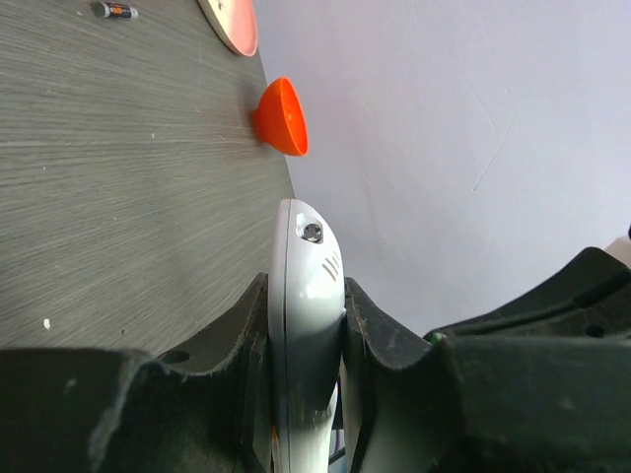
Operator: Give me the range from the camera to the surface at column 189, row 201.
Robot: 34.5 cm
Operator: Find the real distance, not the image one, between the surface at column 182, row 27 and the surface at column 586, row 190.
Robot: 65.0 cm
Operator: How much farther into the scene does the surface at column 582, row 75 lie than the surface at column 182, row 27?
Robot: 20.6 cm
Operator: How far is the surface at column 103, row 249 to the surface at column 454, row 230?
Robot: 58.8 cm
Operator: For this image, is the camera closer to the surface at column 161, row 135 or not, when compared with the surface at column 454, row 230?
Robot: yes
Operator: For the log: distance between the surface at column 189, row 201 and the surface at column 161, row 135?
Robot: 6.0 cm
